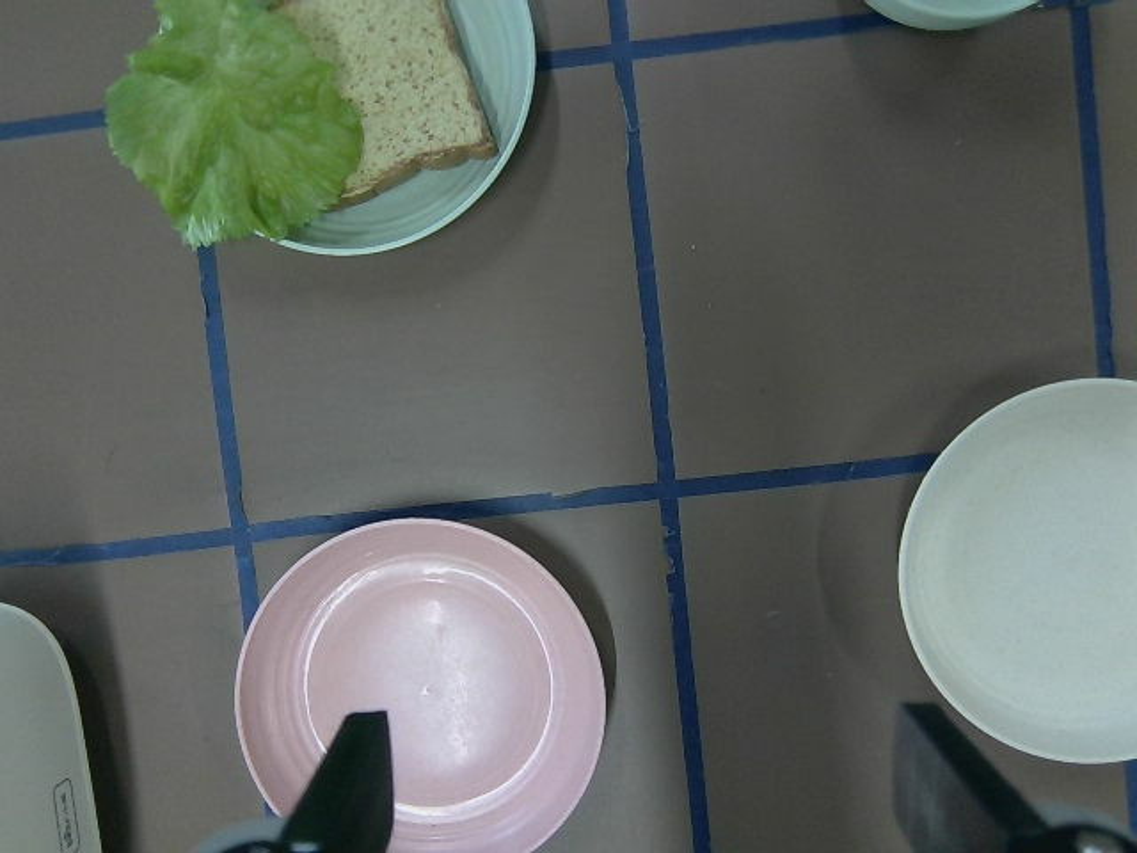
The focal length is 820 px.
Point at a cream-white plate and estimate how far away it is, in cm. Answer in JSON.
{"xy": [1031, 569], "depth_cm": 44.9}
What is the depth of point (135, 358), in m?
0.471
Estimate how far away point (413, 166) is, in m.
0.441
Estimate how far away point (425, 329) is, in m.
0.464
